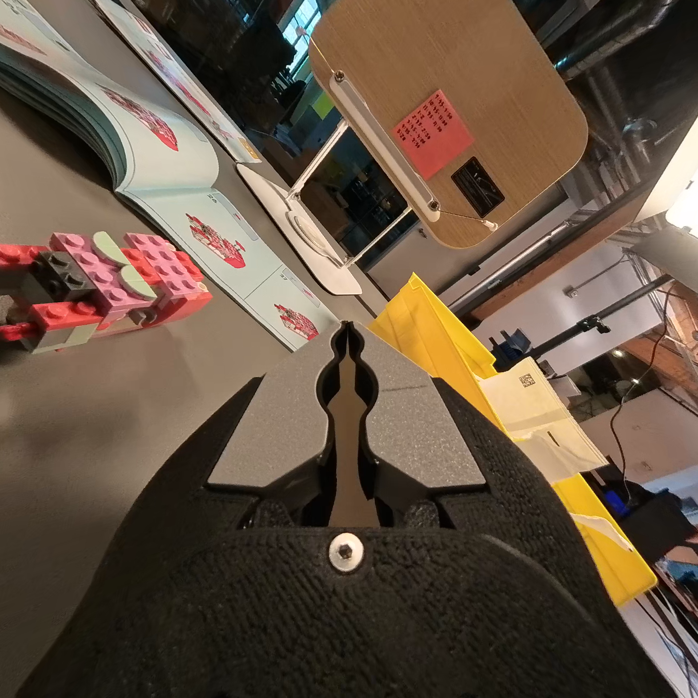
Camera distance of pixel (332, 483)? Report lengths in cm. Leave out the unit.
18.8
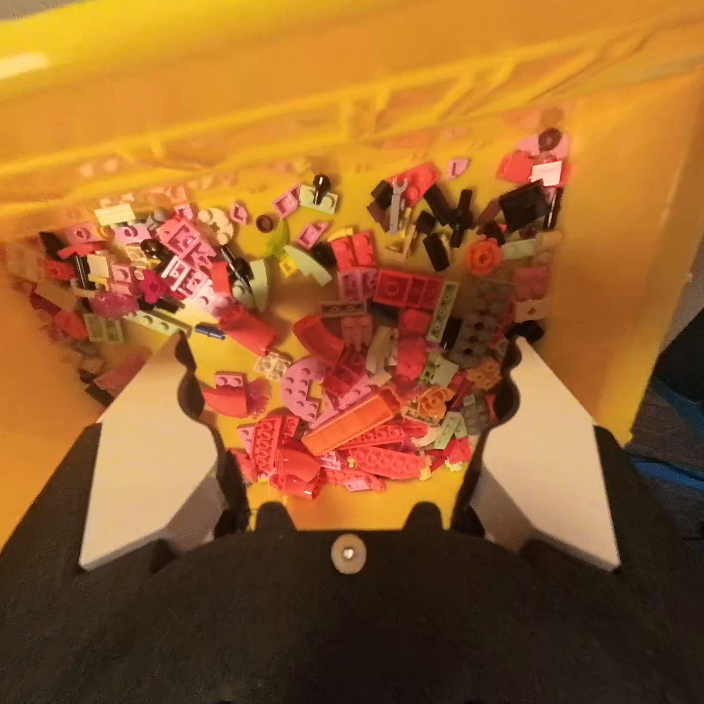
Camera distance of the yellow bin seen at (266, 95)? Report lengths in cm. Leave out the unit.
5.1
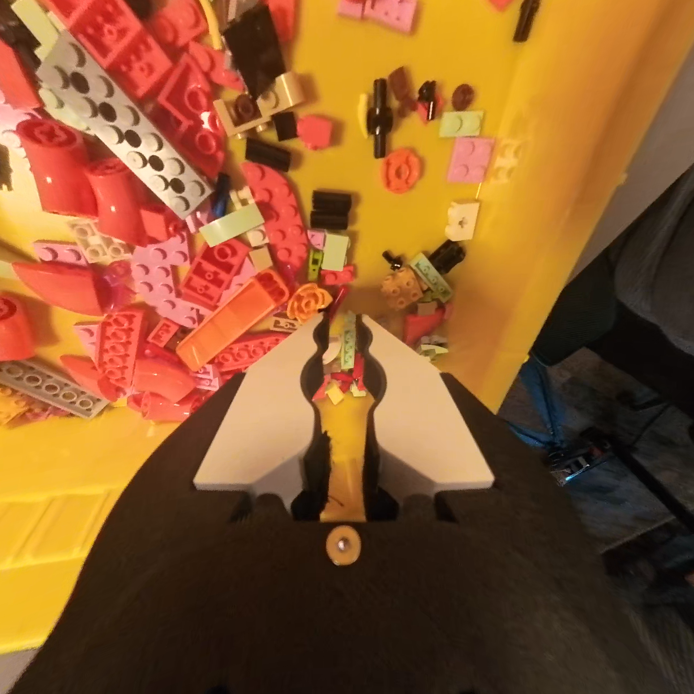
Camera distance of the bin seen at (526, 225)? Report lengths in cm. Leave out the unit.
11.3
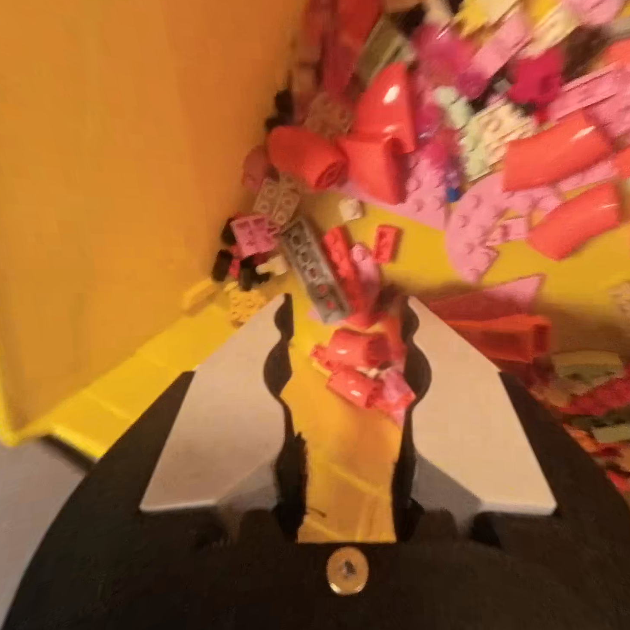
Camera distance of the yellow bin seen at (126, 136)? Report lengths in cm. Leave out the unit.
9.5
